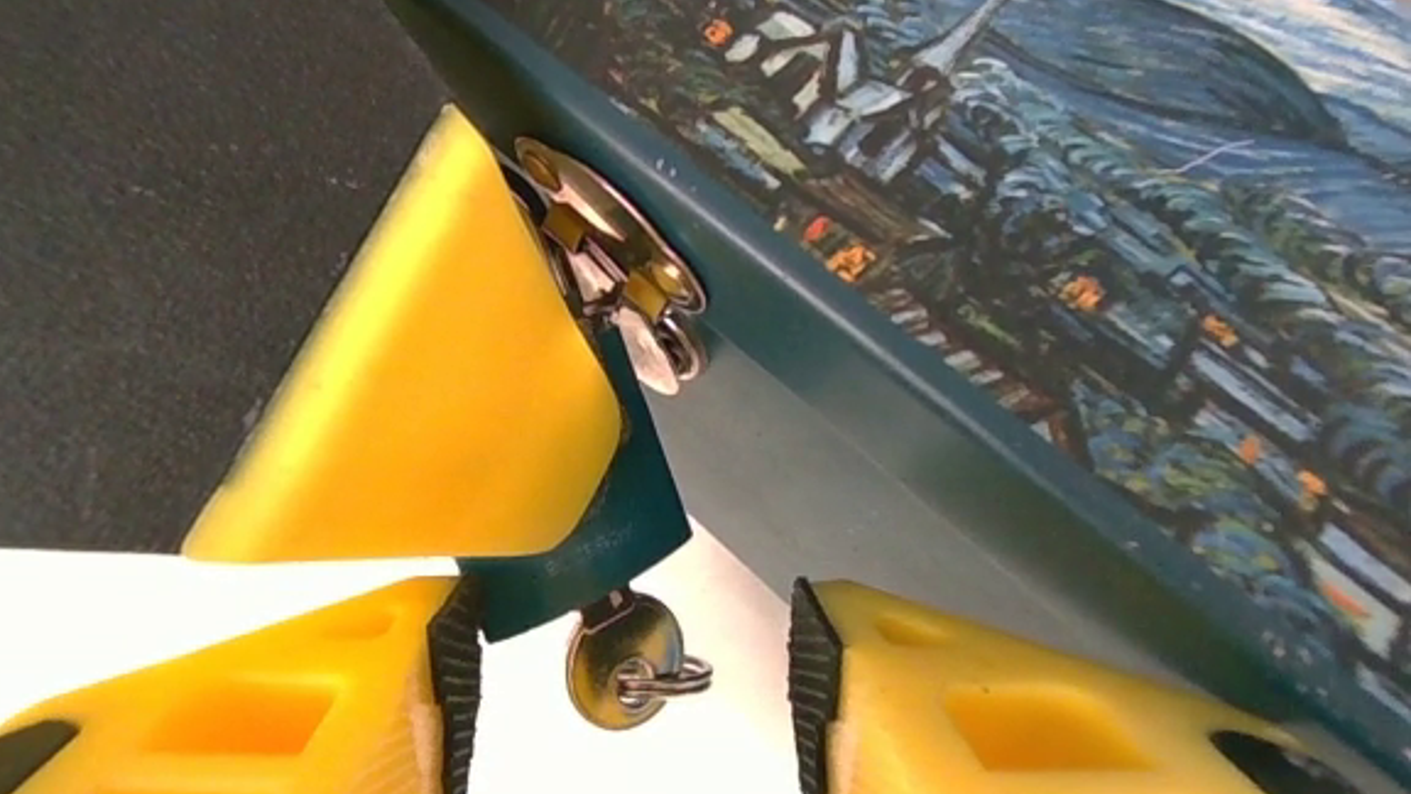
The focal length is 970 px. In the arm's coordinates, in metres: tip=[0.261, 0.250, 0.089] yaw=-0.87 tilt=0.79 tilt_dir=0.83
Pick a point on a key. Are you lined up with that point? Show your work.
Key: pixel (623, 650)
Going straight down, the gripper lands at: (644, 624)
Offset right in the image: about -0.002 m
Offset up in the image: about -0.002 m
Image right, in the arm's axes = (cos(yaw), sin(yaw)) = (cos(-0.87), sin(-0.87)) = (0.645, -0.764)
Image up, in the arm's axes = (-sin(yaw), cos(yaw)) = (0.764, 0.645)
Move = offset right * image right + offset up * image up = -0.002 * (0.645, -0.764) + (-0.002) * (0.764, 0.645) = (-0.003, 0.000) m
New position = tip + move = (0.261, 0.250) + (-0.003, 0.000) = (0.258, 0.250) m
Length of the move = sqrt((-0.003)^2 + 0.000^2) = 0.003 m
Lined up (within 0.02 m)? 0.003 < 0.02, so yes
